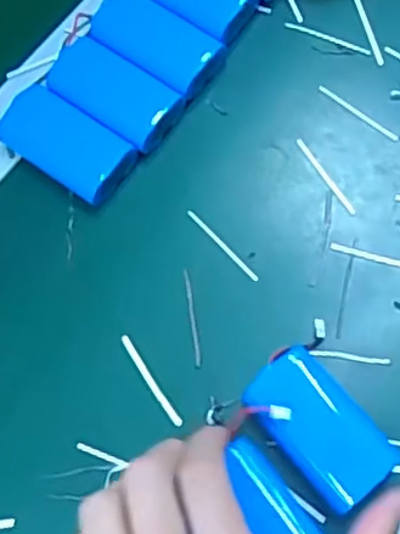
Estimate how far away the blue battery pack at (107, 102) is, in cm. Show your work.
Edges: (59, 54), (169, 130)
Actual size ≈ 7.1 cm
Size in pixels = sqrt((169 - 59)^2 + (130 - 54)^2) = 134 px
Focal length ≈ 750 px
Distance = focal length * actual size / size in pixels = 750 * 7.1 / 134 = 39.7 cm
